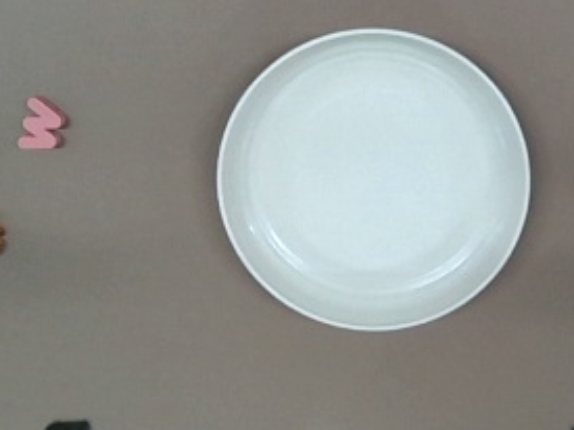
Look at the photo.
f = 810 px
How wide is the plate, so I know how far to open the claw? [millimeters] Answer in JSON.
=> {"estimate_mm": 198}
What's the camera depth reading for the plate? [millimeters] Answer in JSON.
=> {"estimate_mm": 529}
